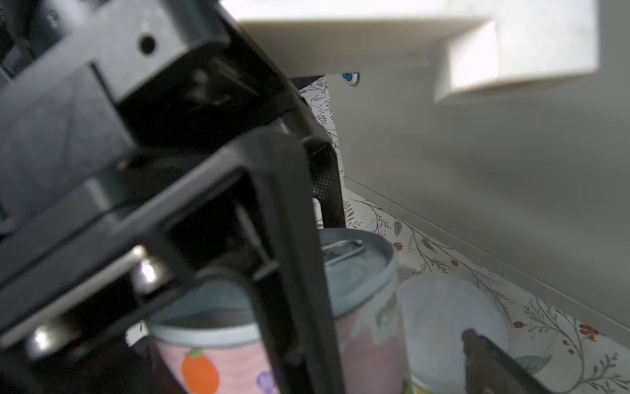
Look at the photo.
**Question:** Is the separation between the point at (617, 348) and the camera under 0.56 m?
**Answer:** yes

**Question:** Tell me the distance between the camera and the point at (418, 345). Use meters.
**Answer:** 0.203 m

**Question:** Tell me the distance from the viewpoint to the point at (544, 7). Use meters.
**Answer:** 0.065 m

**Question:** How far away from the viewer does the point at (144, 391) sit, in meters?
**Answer:** 0.063 m

